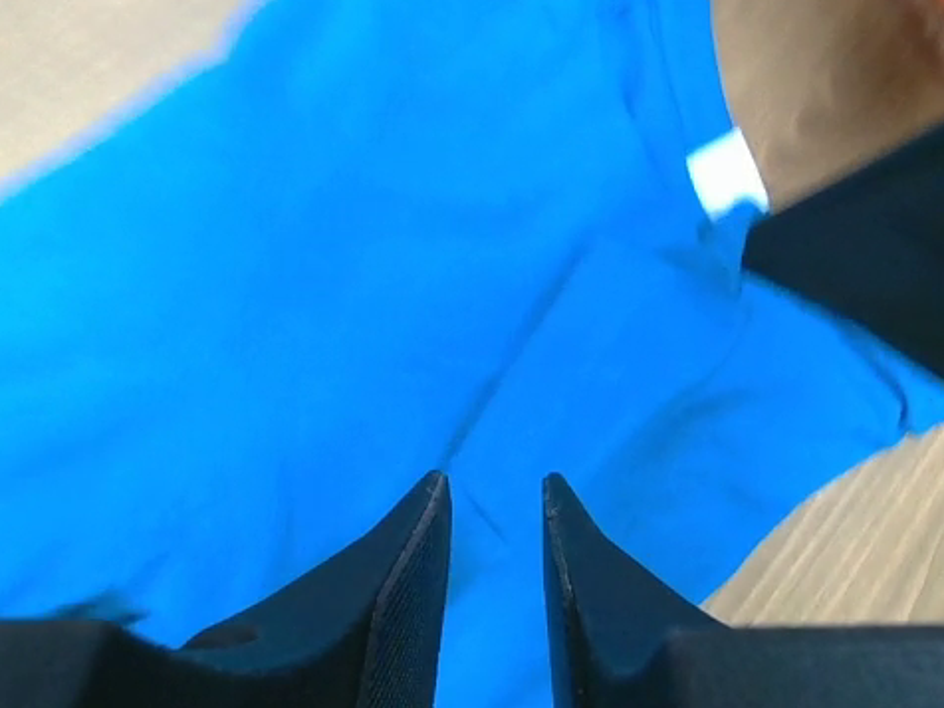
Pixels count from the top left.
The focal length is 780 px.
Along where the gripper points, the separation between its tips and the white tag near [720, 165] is 0.14 meters.
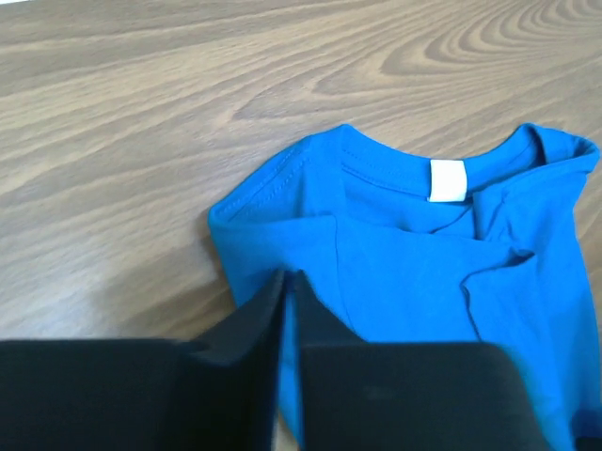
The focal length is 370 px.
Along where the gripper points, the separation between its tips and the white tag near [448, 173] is 0.08 meters.
